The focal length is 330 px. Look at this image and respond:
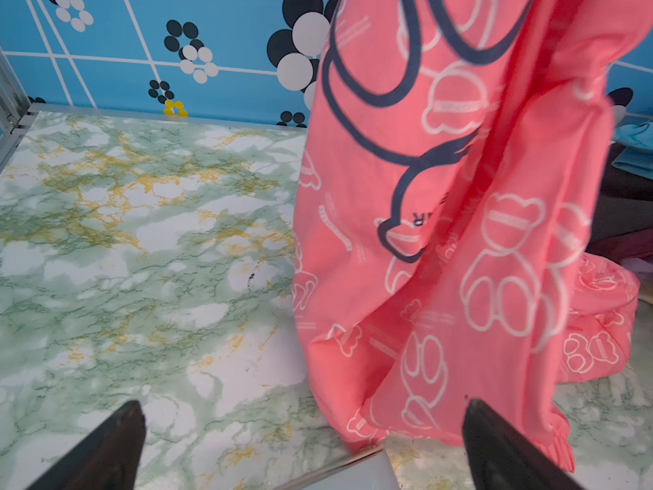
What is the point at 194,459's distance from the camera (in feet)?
0.905

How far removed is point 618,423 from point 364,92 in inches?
17.47

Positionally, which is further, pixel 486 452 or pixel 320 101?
pixel 320 101

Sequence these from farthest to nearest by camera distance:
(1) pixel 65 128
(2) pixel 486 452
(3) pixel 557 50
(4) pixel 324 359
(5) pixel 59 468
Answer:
(1) pixel 65 128
(4) pixel 324 359
(3) pixel 557 50
(2) pixel 486 452
(5) pixel 59 468

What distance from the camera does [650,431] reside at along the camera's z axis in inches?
15.02

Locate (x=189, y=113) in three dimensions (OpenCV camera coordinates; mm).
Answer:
(-230, -206, 516)

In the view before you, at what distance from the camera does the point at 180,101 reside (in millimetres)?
499

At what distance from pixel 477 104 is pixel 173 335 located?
1.047 ft

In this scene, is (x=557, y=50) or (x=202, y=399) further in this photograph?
(x=202, y=399)

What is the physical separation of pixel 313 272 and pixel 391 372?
7.9cm

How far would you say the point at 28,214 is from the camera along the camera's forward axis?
13.92 inches

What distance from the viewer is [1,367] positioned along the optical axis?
0.275m

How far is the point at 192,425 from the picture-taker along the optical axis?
288 millimetres

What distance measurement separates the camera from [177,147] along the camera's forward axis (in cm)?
45.4

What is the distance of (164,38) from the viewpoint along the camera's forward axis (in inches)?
16.77

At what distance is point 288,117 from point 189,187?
0.712 ft

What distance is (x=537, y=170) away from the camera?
14.3 centimetres

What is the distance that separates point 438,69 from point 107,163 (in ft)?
1.464

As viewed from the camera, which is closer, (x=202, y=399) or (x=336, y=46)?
(x=336, y=46)

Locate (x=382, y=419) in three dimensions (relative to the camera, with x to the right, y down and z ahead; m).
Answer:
(0.038, 0.114, 0.236)

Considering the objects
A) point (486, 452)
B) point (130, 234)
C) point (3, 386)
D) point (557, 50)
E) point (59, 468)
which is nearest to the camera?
point (59, 468)

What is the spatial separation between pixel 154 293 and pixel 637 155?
0.674m

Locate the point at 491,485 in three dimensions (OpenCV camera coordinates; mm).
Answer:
(40, 55, 87)
